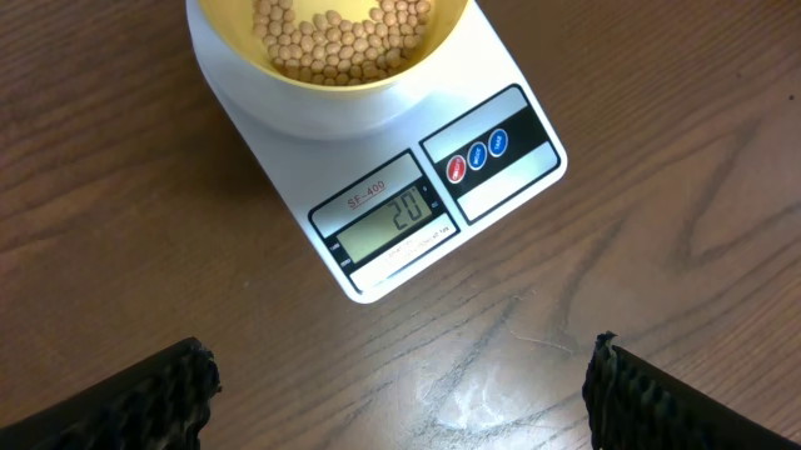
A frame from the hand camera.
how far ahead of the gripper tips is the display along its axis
13.3cm
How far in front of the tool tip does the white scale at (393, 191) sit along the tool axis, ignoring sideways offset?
13.9cm
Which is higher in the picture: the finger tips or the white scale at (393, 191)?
the white scale at (393, 191)
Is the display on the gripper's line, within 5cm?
yes
